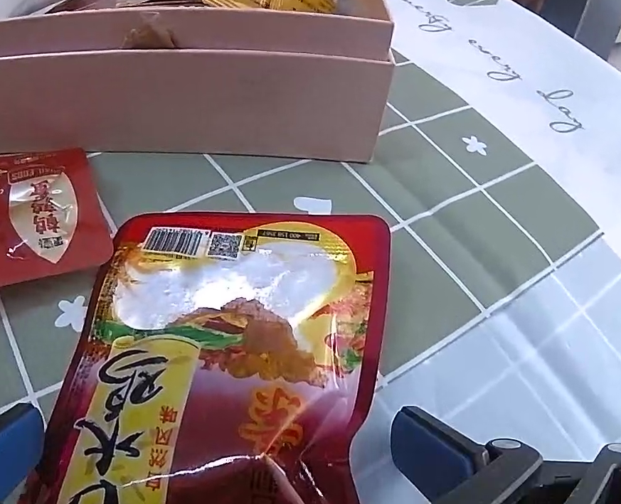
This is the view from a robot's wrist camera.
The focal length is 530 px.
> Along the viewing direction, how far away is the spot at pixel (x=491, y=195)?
Its depth is about 23.1 centimetres.
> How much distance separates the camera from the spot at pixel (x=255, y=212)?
Roughly 20.3 centimetres.
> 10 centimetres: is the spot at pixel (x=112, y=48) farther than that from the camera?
Yes.
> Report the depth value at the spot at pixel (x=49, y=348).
I'd say 15.5 centimetres.
